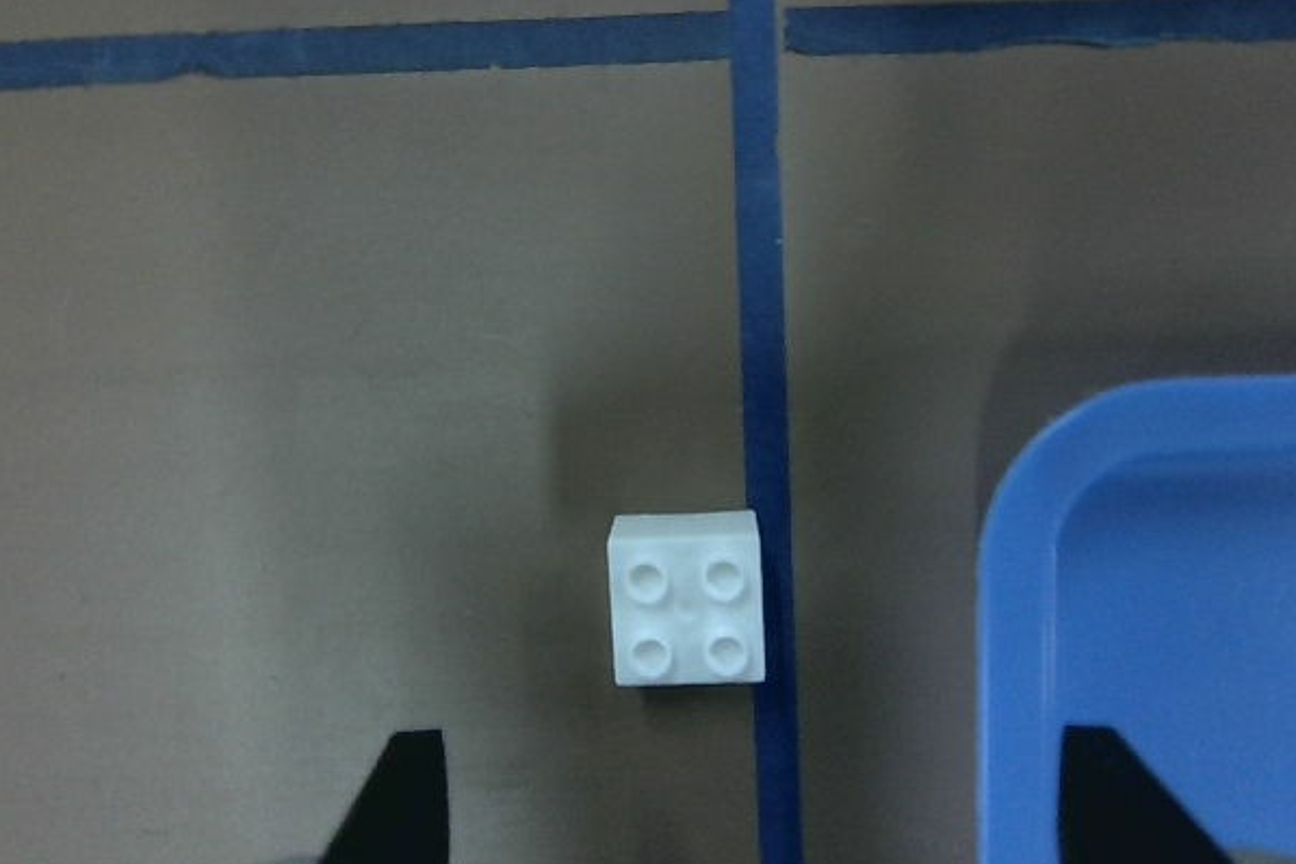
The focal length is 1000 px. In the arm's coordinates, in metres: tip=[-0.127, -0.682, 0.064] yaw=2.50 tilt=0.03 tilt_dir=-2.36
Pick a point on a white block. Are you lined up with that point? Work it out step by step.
White block: at (685, 570)
Spot straight below the gripper: (739, 630)
Offset right in the picture ≈ -0.012 m
Offset up in the picture ≈ 0.012 m
Picture right, in the arm's axes = (cos(yaw), sin(yaw)) = (cos(2.50), sin(2.50)) = (-0.801, 0.598)
Picture up, in the arm's axes = (-sin(yaw), cos(yaw)) = (-0.598, -0.801)
Move = offset right × picture right + offset up × picture up = -0.012 × (-0.801, 0.598) + 0.012 × (-0.598, -0.801) = (0.002, -0.017) m
New position = tip + move = (-0.127, -0.682) + (0.002, -0.017) = (-0.125, -0.699) m
Distance to move = √(0.002² + (-0.017)²) = 0.017 m
Lined up (within 0.02 m)? 0.017 < 0.02, so yes
